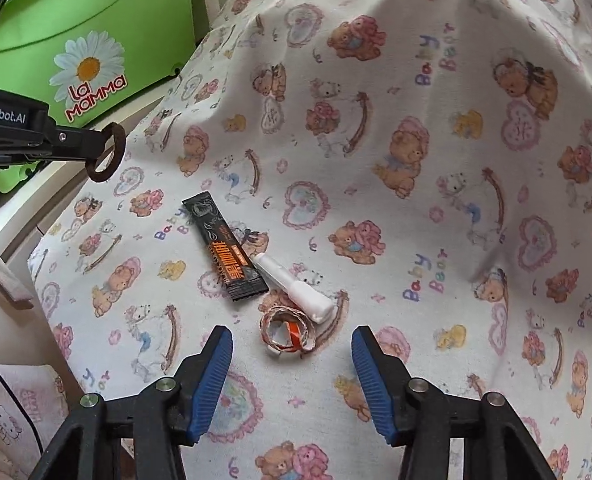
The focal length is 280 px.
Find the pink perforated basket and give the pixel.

I can't find the pink perforated basket in this picture.

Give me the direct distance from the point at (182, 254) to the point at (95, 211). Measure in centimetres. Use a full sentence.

The distance separating the point at (182, 254) and the point at (95, 211) is roughly 12.2 cm.

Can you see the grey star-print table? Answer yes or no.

No

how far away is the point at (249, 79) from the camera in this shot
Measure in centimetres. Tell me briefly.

The depth at the point at (249, 79) is 18.1 cm.

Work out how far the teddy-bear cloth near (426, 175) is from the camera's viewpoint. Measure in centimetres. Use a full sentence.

The teddy-bear cloth near (426, 175) lies at roughly 14.3 cm from the camera.

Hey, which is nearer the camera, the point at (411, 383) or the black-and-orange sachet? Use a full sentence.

Of the point at (411, 383) and the black-and-orange sachet, the lower depth value goes to the point at (411, 383).

